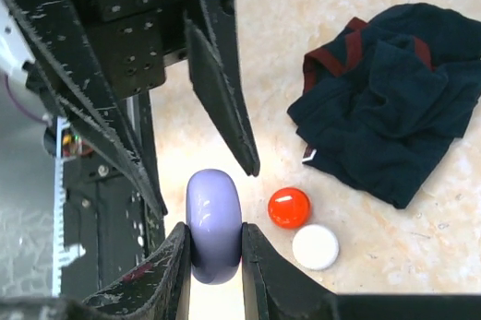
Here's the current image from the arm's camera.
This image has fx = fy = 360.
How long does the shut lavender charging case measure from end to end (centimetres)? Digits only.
4.6
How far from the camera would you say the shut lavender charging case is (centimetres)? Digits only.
13.7
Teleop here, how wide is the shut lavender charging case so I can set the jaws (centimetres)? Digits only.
2.0
